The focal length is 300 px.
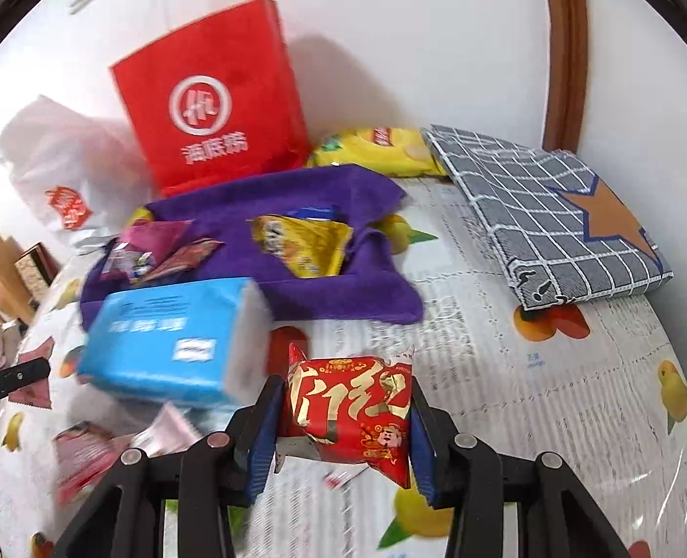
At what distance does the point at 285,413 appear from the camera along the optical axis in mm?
98

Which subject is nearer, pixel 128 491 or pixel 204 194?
pixel 128 491

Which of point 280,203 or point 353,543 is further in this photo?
point 280,203

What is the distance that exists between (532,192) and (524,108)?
9.57 inches

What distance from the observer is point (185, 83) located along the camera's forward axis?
0.895ft

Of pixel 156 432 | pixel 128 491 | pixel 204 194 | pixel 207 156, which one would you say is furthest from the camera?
pixel 204 194

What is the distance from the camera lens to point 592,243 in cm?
23.7

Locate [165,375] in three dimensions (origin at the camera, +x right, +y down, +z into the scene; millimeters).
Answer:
(-108, 56, 153)

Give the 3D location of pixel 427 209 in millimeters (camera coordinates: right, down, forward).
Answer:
(96, -81, 330)

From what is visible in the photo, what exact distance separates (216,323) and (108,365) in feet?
0.314

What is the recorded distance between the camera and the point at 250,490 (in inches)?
2.39

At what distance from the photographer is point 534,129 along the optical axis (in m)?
0.437

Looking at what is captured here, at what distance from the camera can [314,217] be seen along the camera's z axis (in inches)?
12.09

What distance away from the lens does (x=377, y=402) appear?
0.092 meters

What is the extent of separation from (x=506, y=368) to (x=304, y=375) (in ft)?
0.520

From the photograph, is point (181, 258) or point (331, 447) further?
point (181, 258)

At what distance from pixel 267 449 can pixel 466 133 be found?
507 millimetres

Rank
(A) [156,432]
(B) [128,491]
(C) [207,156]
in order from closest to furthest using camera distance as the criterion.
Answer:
(B) [128,491] < (A) [156,432] < (C) [207,156]

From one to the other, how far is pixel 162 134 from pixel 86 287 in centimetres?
22.2

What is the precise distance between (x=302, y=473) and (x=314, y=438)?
0.312ft

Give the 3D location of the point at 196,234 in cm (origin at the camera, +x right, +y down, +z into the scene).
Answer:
(-18.9, -6.1, 35.3)

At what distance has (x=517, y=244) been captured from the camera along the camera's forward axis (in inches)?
9.12

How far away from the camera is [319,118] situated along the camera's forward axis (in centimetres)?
43.9
